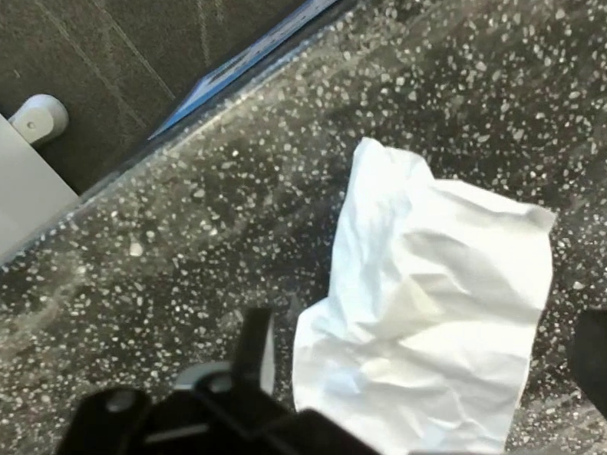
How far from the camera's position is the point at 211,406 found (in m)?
0.107

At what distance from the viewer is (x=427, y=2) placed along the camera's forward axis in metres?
0.178

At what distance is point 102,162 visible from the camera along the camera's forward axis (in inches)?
43.96

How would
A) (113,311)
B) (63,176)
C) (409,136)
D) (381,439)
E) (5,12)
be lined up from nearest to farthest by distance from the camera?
(381,439), (409,136), (113,311), (5,12), (63,176)

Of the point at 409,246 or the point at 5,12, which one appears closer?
the point at 409,246

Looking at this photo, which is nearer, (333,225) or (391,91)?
(391,91)

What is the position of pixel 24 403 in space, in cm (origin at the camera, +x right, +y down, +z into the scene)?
(-11.9, 7.6, 24.2)

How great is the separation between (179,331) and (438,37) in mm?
146

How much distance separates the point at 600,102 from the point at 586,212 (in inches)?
1.62

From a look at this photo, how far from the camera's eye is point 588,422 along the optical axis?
9.74 inches

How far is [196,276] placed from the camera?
0.713ft

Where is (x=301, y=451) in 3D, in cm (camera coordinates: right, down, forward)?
(0.0, 3.5, 8.7)

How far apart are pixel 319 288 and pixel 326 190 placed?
0.135ft

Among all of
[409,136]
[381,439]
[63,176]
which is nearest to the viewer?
[381,439]

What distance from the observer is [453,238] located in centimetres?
15.5

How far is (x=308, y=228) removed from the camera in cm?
21.0

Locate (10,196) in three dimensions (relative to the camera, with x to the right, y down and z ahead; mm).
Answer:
(-486, -52, 951)

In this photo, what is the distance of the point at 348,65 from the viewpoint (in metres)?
0.186

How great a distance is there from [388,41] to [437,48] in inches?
0.63

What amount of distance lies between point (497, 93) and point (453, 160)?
0.026m

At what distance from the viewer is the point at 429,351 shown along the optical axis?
16.5cm

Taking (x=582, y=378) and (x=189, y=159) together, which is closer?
(x=582, y=378)

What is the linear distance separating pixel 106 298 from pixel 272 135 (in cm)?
9.3
